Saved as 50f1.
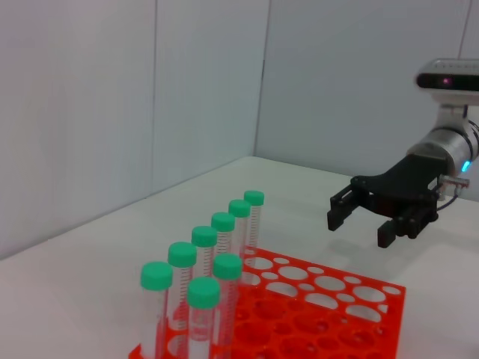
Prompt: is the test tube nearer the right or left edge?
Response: left

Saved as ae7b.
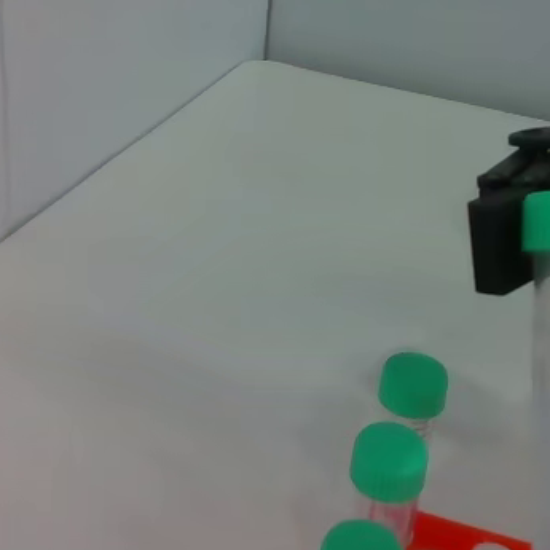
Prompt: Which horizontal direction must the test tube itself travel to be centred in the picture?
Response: left

